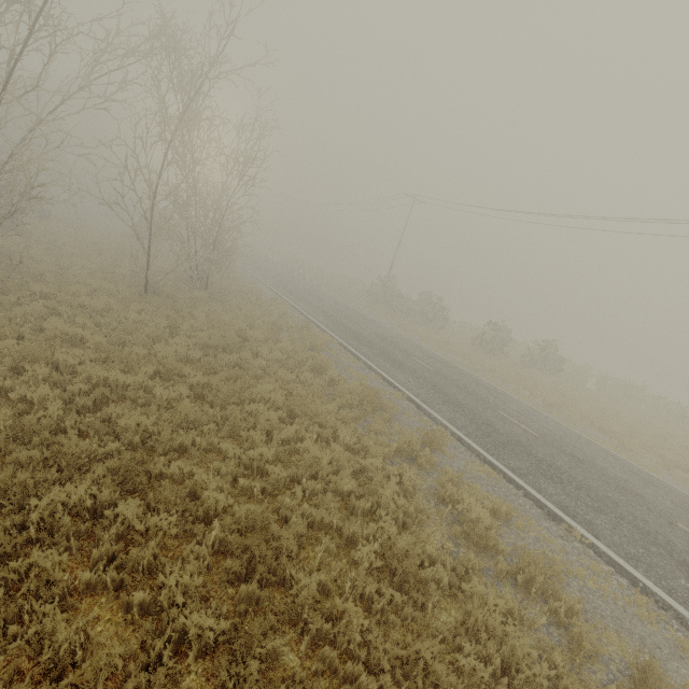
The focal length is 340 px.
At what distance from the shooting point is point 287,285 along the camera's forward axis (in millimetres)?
32094

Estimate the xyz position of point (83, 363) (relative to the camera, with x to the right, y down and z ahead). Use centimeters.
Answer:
(-683, 49, 902)

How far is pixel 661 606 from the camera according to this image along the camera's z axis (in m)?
6.41

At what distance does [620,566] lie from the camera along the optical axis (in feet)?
23.2

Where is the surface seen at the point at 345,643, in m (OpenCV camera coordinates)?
(0.01, 3.77, 4.35)

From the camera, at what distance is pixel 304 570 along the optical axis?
5301 millimetres

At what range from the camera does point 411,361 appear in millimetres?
17891

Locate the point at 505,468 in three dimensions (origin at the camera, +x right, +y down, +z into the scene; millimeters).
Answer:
(4519, 3491, 9672)

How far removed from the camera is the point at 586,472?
10672 millimetres

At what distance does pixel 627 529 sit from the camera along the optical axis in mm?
8281

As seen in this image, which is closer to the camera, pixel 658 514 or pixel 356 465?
pixel 356 465

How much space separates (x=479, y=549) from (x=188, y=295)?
17478 millimetres

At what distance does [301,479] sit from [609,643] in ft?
18.4

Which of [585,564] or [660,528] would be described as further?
[660,528]

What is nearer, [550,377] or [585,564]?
[585,564]

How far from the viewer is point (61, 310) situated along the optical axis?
11484mm

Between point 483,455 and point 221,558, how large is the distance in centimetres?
775

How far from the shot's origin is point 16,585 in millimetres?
3982

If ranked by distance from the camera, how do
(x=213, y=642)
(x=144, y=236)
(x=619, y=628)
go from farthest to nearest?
(x=144, y=236)
(x=619, y=628)
(x=213, y=642)

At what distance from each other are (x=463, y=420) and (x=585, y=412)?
408 inches

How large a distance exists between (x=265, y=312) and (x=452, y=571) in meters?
15.3

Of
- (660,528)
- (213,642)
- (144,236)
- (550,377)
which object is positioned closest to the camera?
(213,642)
